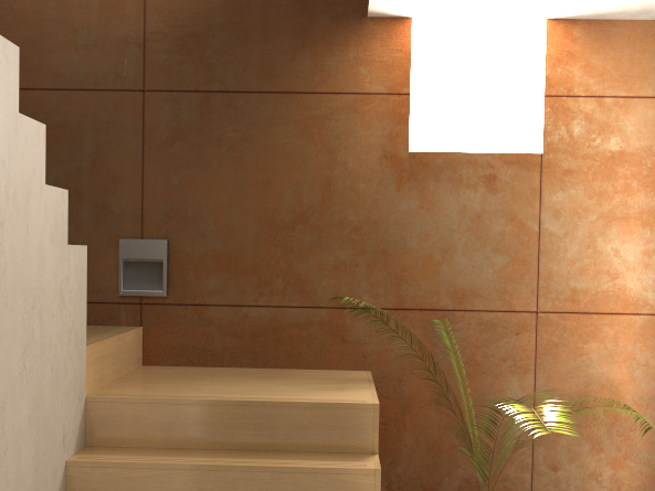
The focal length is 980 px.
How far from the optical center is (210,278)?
447 centimetres

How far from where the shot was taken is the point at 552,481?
4433 mm

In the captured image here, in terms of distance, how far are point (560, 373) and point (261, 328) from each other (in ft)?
4.51

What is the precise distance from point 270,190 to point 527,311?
129cm

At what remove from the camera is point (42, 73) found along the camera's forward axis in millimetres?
4488

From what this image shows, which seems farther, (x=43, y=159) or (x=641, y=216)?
(x=641, y=216)

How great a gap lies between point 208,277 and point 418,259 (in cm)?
96

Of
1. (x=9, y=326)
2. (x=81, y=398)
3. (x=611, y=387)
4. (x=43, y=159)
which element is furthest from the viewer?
(x=611, y=387)

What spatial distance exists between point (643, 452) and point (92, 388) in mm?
2492

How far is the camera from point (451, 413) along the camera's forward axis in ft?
14.6

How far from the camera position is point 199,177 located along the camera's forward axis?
4.47m

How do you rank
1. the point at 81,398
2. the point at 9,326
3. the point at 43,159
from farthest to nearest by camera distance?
the point at 81,398 > the point at 43,159 > the point at 9,326

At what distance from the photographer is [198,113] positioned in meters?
4.48

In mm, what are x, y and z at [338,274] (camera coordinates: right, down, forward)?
(50, 132, 4459)

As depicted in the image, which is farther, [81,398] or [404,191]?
[404,191]

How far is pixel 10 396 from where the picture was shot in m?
2.66

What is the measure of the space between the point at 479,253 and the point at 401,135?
641 millimetres

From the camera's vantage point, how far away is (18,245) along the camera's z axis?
2.72m

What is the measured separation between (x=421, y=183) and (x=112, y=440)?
1839mm

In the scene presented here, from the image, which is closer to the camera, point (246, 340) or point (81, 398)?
point (81, 398)

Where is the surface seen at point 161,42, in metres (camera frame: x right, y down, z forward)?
(-0.75, -0.92, 4.48)

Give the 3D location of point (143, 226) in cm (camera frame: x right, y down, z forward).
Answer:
(-84, -9, 448)

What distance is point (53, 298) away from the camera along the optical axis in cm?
307
